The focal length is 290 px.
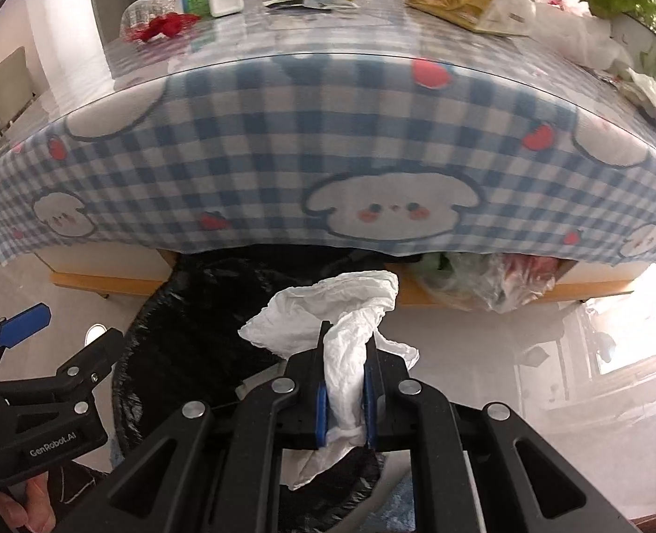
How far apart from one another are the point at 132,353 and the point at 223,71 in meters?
0.281

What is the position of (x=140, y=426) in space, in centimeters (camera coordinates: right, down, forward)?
(-20.3, 16.9, 22.3)

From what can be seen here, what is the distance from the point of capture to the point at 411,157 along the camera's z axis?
0.156m

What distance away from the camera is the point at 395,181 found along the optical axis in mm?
174

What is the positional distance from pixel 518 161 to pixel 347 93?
0.116m

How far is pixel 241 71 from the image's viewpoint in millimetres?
115

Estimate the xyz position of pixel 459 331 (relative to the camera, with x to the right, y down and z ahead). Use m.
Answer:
(0.259, 0.131, 0.519)

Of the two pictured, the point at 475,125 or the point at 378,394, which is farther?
the point at 475,125

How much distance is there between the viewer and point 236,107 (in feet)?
0.430

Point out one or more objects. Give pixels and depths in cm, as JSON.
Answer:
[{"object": "crumpled tissue", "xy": [328, 311], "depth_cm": 13.4}]

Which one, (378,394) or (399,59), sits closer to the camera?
(378,394)

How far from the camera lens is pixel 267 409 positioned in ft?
0.214

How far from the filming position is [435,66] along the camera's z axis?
110 mm

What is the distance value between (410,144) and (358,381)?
0.419ft

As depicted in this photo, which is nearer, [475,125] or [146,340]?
[475,125]

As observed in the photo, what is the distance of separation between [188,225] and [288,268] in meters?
0.109

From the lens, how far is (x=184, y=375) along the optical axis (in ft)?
1.085

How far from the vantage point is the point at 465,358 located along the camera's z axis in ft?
1.607
